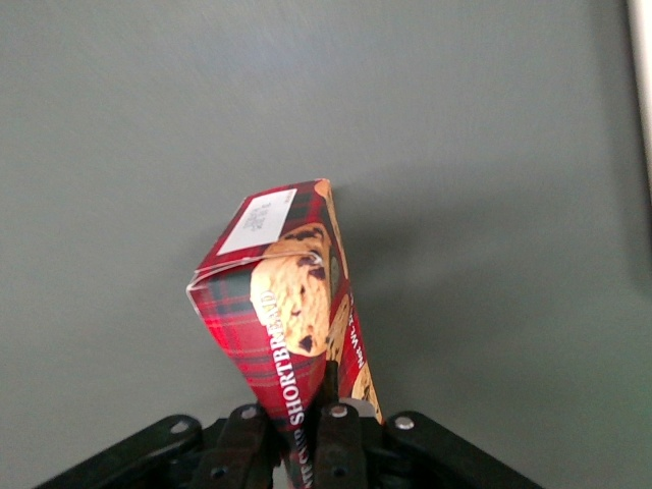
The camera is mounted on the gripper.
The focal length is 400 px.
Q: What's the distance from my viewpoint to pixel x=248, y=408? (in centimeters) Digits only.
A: 11.8
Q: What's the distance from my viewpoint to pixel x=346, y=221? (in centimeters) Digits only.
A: 21.2
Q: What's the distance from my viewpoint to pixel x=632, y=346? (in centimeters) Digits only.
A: 24.2
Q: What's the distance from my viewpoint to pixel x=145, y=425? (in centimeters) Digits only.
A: 25.6
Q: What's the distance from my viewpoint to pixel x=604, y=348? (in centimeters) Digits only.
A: 24.3
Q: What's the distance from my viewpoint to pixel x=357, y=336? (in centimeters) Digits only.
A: 17.4
